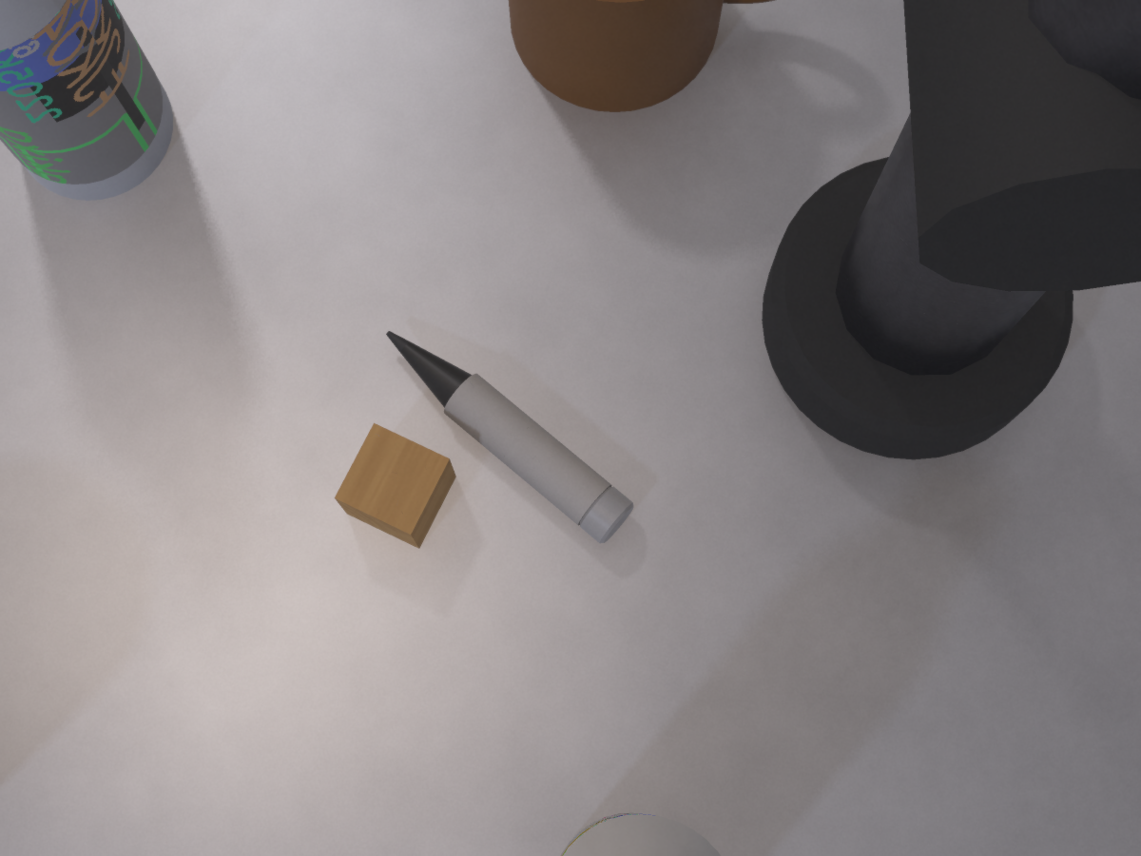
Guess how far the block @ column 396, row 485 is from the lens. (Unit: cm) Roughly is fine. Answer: Maybe 50 cm.
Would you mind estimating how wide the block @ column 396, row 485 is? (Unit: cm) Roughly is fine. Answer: Around 3 cm across.
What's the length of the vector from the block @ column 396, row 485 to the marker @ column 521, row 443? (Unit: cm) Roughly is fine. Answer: Best guess: 5 cm.
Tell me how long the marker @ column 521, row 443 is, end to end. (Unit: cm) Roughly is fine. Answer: It comes to about 11 cm.
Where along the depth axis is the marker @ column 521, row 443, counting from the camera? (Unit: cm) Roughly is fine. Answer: I'd estimate 52 cm.
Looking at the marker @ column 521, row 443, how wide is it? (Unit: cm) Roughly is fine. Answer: It measures about 2 cm.
